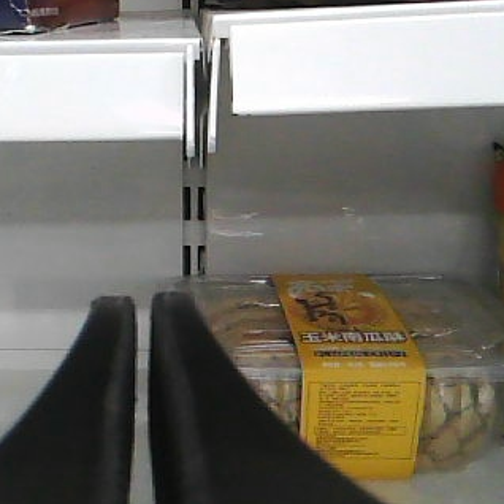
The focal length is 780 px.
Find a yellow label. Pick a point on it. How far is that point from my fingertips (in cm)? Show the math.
Where the fingertips would meet: at (140, 353), depth: about 12.0 cm
Yellow label: at (363, 365), depth: about 46.4 cm
Ahead = object depth - fingertip depth = 46.4 - 12.0 = 34.4 cm
Right of the fingertips: about 13.2 cm
Down from the fingertips: about 9.2 cm
Straight-line distance = sqrt(ahead^2 + right^2 + down^2) = sqrt(34.4^2 + 13.2^2 + 9.2^2) = 38.0 cm
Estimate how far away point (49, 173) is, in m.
0.616
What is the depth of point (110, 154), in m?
0.609
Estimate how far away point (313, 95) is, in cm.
23.7
